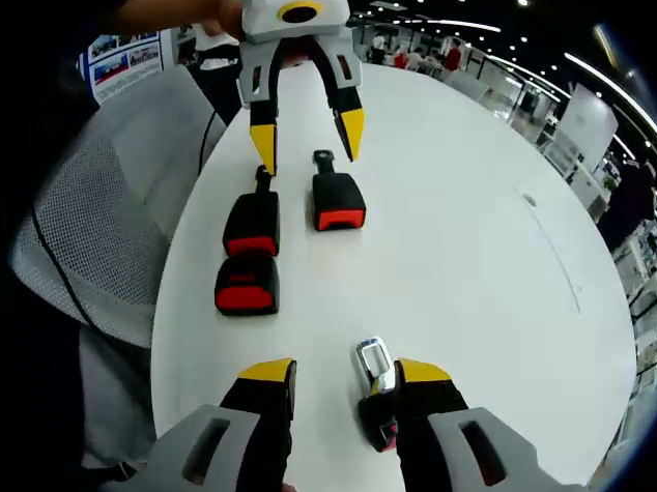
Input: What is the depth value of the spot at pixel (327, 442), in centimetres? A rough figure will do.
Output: 12 centimetres.
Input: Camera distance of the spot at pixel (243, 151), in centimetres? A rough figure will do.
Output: 33 centimetres.
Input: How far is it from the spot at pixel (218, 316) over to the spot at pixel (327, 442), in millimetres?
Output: 141 millimetres.
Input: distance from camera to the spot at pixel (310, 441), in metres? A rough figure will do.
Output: 0.12 metres.
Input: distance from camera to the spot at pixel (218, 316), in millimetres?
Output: 171 millimetres.
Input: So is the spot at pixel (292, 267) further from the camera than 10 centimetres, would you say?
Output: Yep.
